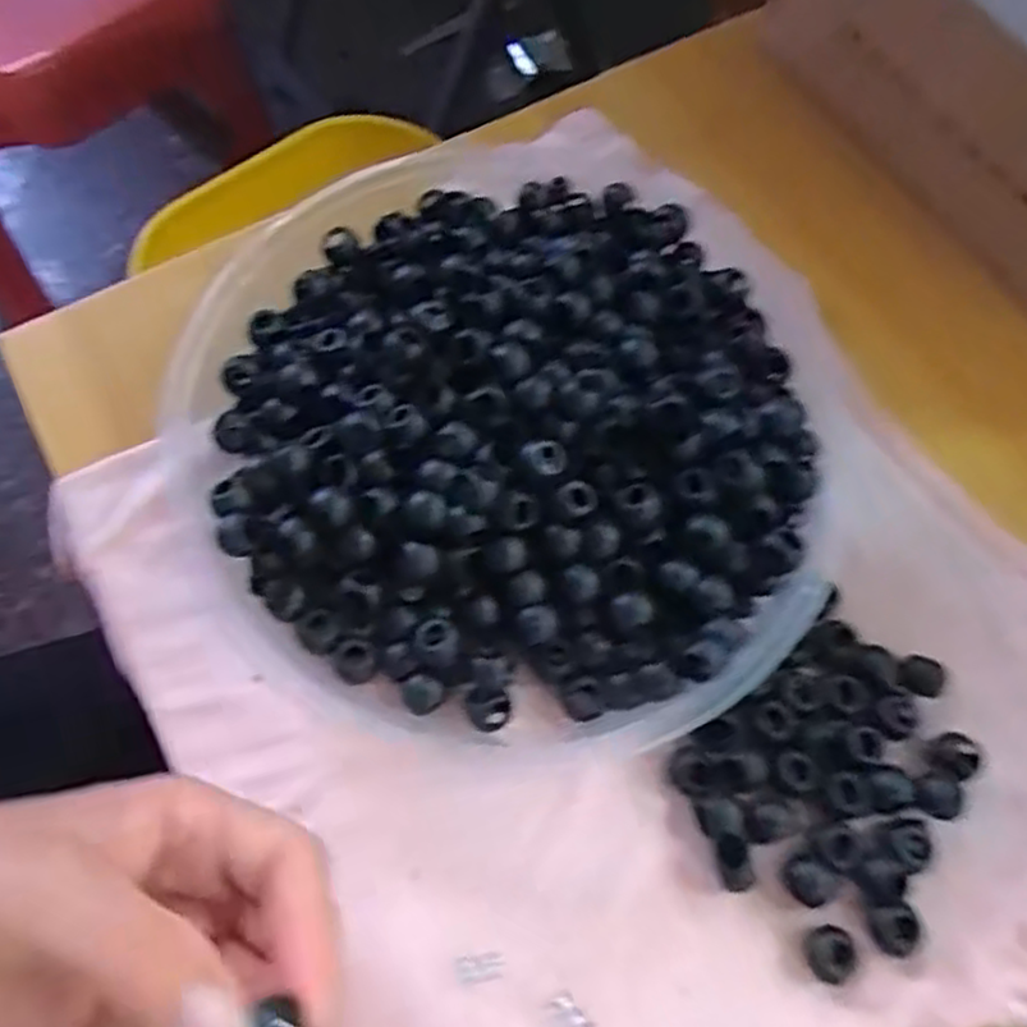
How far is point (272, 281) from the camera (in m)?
0.293
